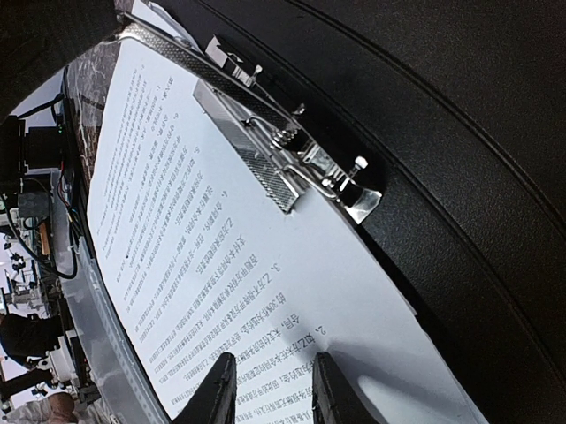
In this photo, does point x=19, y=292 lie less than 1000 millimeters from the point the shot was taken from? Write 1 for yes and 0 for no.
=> 0
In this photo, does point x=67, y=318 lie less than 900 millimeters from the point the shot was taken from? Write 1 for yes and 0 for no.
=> 1
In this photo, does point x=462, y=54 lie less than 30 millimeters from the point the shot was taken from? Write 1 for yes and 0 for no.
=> 0
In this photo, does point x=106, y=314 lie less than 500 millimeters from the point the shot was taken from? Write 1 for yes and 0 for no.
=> 1
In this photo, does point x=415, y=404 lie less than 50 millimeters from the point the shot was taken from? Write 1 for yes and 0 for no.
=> 0
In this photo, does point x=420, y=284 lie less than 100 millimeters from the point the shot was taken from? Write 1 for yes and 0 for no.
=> 1
